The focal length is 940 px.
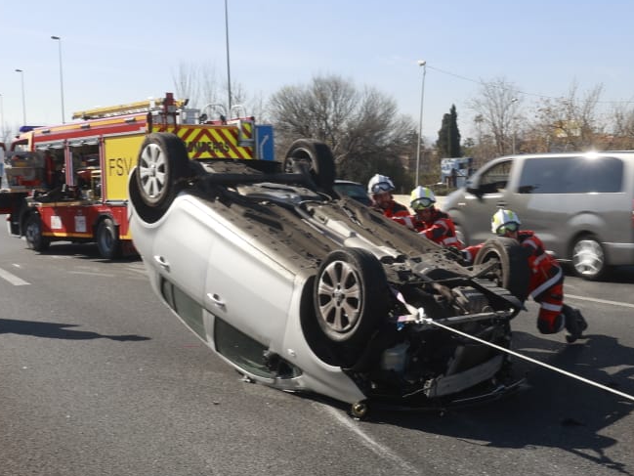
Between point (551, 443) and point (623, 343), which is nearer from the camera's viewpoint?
point (551, 443)

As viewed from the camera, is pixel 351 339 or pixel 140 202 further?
pixel 140 202

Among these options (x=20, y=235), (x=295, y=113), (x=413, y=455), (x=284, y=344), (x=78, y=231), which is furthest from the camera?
(x=295, y=113)

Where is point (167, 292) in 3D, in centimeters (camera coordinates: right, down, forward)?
(-127, 47, 829)

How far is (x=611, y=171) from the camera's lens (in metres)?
12.8

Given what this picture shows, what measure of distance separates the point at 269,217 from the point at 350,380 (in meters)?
1.77

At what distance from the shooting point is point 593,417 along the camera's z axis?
5.99 m

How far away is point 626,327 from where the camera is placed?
9162mm

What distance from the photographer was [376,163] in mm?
65286

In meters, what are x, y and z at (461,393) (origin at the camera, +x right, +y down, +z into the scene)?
(1.00, 1.07, 6.41)

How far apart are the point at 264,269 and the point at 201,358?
187 centimetres

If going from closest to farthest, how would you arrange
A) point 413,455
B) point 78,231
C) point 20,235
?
point 413,455, point 78,231, point 20,235

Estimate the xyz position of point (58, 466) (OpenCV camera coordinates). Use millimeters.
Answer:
(-1437, 1284, 5475)

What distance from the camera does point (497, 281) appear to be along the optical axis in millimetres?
7082

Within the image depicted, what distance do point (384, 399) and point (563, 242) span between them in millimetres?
7798

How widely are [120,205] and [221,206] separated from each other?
9.59 meters

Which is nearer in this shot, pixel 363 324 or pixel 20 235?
pixel 363 324

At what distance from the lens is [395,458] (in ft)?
17.7

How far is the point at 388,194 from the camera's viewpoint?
975 centimetres

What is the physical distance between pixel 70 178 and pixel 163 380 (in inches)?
468

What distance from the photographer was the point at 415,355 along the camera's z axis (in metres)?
6.05

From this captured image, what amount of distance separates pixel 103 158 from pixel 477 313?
12060 millimetres

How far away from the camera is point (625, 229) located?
12.4 metres
